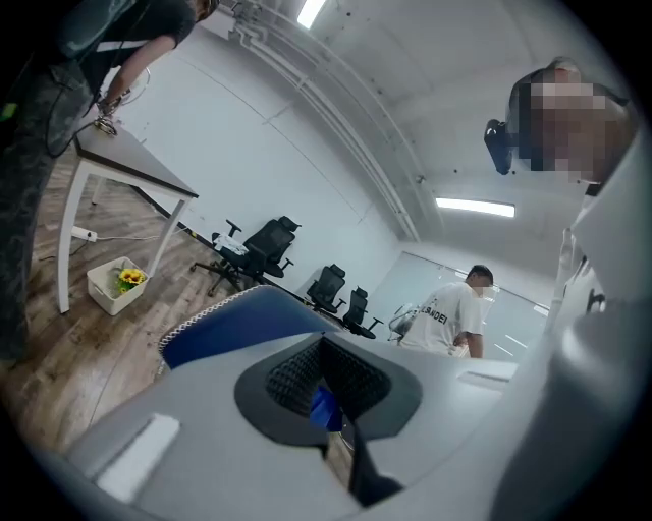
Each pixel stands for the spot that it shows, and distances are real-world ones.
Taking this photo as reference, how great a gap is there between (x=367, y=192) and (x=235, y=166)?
8.266ft

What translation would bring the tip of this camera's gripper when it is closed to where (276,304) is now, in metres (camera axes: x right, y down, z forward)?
(-0.101, 0.044, 0.197)

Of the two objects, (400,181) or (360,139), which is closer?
(360,139)

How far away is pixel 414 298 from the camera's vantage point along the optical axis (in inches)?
107.33

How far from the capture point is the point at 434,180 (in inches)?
105.00

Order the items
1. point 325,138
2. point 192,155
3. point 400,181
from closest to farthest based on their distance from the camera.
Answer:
point 192,155 → point 325,138 → point 400,181

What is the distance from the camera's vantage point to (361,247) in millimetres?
3302

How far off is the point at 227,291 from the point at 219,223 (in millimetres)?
1162

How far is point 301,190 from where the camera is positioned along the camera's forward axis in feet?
8.104

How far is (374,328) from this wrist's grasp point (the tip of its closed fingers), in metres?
3.357

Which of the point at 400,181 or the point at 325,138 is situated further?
the point at 400,181

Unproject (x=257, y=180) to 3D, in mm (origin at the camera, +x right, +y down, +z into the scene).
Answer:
(-990, -1213, 2141)

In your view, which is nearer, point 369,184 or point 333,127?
point 333,127

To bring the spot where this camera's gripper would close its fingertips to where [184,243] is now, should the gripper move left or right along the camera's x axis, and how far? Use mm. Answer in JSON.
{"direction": "left", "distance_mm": 1786}

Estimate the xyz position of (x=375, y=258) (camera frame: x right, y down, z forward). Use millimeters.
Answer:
(1305, 14, 3563)

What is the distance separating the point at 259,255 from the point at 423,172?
2.711 meters

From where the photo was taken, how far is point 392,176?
2872 mm

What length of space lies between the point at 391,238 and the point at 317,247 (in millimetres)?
2035

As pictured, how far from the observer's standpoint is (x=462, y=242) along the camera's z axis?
2.528 m

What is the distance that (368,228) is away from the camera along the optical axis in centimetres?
326.5

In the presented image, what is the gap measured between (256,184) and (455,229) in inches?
161.69

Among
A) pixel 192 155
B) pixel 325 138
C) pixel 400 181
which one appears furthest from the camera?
pixel 400 181

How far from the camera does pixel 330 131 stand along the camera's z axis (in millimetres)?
2365

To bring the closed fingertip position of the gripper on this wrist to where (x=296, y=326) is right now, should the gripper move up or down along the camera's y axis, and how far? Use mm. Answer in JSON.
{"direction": "down", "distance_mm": 93}

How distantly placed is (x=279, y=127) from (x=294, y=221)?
5.298 feet

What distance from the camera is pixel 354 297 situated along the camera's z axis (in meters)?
2.911

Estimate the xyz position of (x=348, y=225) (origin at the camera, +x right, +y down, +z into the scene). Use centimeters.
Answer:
(56.5, -67.1, 304.0)
